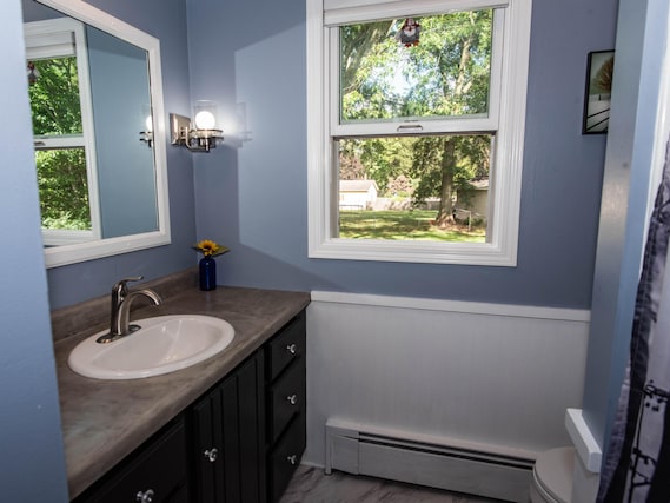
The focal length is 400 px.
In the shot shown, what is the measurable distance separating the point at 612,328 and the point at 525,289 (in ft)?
3.21

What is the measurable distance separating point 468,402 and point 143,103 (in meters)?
1.98

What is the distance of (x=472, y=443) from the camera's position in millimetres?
1914

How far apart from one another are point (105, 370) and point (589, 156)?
1.88 metres

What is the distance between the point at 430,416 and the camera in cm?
197

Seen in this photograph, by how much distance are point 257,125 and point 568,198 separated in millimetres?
1422

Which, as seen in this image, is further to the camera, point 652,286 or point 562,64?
point 562,64

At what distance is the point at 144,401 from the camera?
3.06ft

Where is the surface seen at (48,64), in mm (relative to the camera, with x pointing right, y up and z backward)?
(-954, 625, -1313)

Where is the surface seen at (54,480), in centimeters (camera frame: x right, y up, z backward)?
(-41, -33, -58)

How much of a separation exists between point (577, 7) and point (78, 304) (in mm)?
2173

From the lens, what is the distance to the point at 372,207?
2.04 metres

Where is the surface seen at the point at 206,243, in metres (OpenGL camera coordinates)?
(-0.63, 0.04, -1.96)

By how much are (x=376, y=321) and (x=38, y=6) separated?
175 centimetres

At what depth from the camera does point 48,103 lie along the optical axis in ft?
4.31

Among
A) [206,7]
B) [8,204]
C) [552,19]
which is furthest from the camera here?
[206,7]

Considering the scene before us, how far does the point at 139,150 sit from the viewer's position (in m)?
1.69

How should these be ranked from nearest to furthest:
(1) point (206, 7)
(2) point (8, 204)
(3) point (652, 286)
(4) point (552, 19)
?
1. (2) point (8, 204)
2. (3) point (652, 286)
3. (4) point (552, 19)
4. (1) point (206, 7)

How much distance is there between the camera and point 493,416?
190 centimetres

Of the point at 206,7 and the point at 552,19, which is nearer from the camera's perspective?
the point at 552,19

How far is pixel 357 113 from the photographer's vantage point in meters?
1.94

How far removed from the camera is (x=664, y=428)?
0.65 m

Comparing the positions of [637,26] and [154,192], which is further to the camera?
[154,192]
